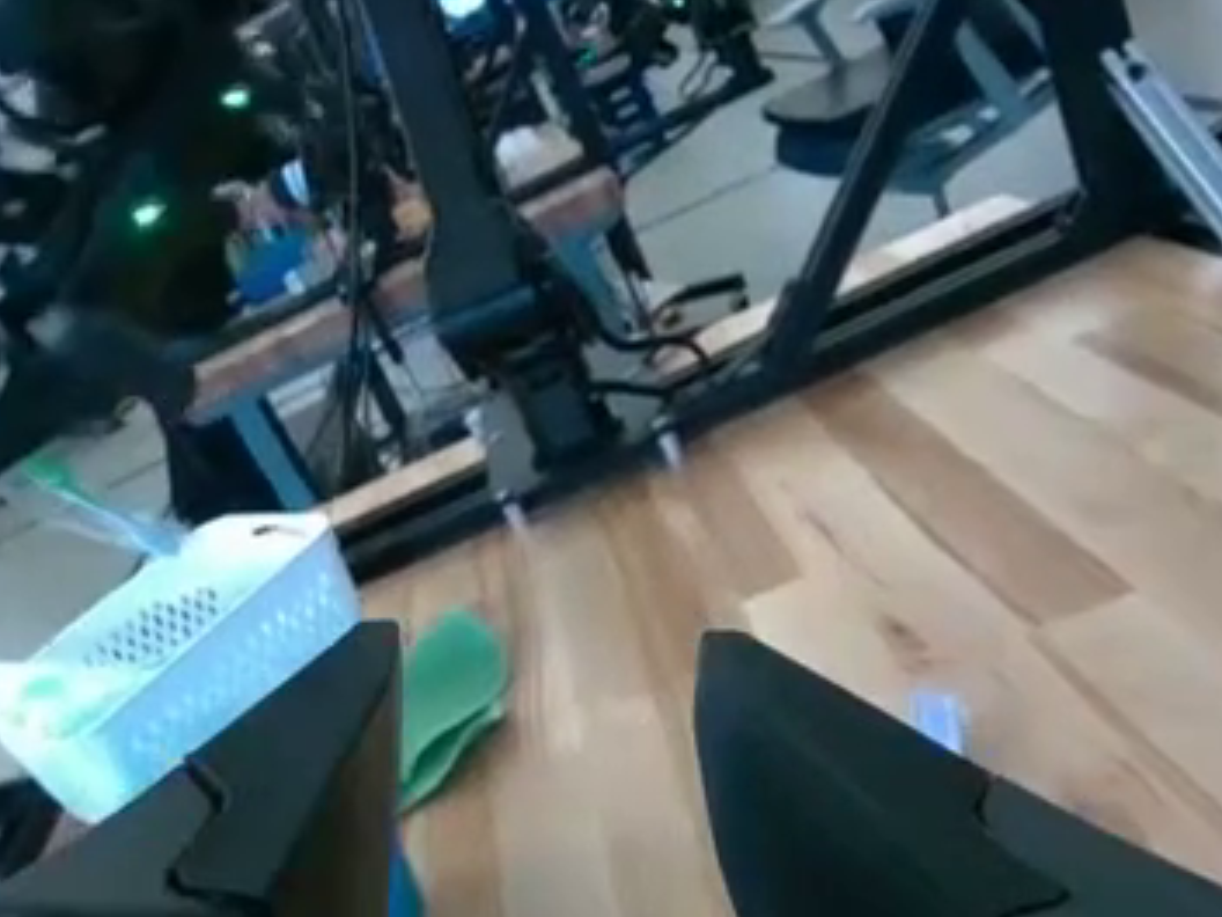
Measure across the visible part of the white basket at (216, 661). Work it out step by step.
True span ≈ 19.4 cm
Edges: (23, 762), (334, 546)
Span in the image = √((334 - 23)² + (762 - 546)²) = 379 px
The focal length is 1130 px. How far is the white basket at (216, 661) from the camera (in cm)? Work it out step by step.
Distance = focal length × true span / span in the image = 1130 × 19.4 / 379 = 57.8 cm
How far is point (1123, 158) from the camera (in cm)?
64.9
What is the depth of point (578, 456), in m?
0.724
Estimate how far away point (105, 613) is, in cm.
68.4
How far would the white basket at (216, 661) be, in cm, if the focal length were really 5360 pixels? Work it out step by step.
Distance = focal length × true span / span in the image = 5360 × 19.4 / 379 = 274.4 cm
